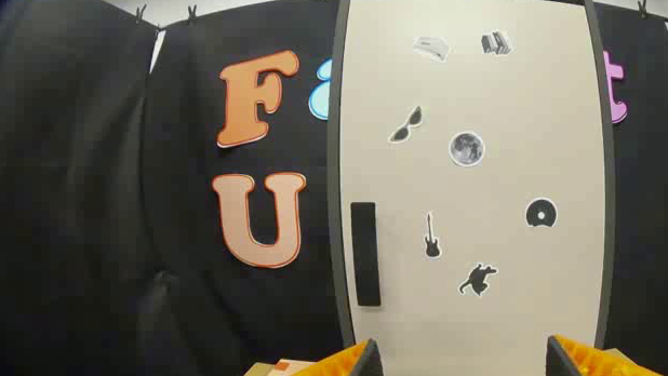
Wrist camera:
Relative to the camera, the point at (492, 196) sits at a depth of 37.7cm.
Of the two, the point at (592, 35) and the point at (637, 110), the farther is the point at (637, 110).
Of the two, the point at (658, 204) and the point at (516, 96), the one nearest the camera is the point at (516, 96).
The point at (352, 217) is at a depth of 40.9cm.
